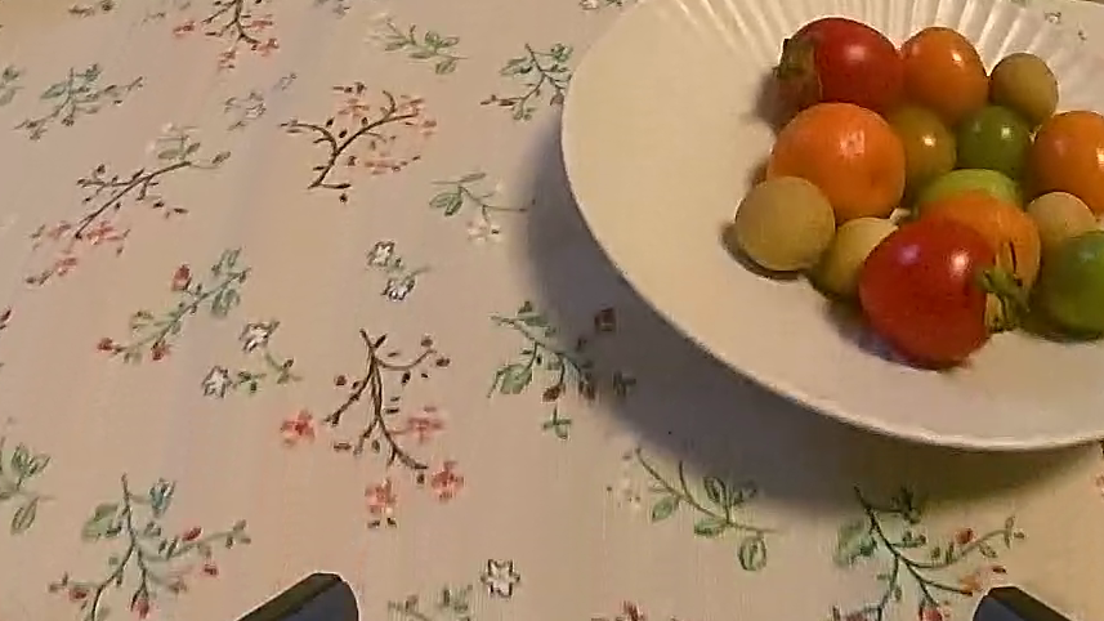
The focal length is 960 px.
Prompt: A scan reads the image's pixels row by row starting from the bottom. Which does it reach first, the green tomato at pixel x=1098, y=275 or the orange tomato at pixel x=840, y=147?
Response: the green tomato

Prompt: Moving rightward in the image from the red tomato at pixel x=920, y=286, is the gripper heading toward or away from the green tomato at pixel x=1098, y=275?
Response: toward

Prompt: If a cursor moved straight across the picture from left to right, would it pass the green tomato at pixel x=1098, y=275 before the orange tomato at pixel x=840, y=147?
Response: no

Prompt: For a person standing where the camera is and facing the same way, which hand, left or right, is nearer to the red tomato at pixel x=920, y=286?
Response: right

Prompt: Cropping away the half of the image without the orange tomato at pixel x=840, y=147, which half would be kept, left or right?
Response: right

